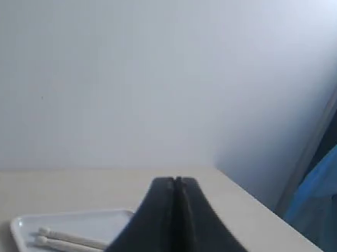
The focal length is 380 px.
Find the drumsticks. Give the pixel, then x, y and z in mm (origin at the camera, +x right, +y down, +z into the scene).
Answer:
(72, 242), at (-162, 196, 657)

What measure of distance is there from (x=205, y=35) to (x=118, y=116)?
293 millimetres

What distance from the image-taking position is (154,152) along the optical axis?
1001mm

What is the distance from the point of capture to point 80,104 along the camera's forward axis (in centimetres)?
80.4

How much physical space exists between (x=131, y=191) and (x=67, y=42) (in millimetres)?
370

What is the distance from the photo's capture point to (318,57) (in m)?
1.263

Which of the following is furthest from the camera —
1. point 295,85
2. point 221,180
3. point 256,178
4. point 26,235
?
point 256,178

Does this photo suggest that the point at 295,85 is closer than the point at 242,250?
No

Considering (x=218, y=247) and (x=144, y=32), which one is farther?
(x=144, y=32)

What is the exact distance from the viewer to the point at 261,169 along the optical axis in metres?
1.363

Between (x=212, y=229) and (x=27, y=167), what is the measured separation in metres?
0.783

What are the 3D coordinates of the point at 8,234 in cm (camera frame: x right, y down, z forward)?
(-25.4, 17.3, 62.4)

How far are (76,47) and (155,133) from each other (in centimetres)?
32.7

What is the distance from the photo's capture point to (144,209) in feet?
0.310

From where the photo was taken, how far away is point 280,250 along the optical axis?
35.51 inches

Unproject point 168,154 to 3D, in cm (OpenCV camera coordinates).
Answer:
(0.0, 7.9, 103.6)

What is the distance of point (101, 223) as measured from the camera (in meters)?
0.739

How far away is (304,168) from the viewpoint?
4.925 ft
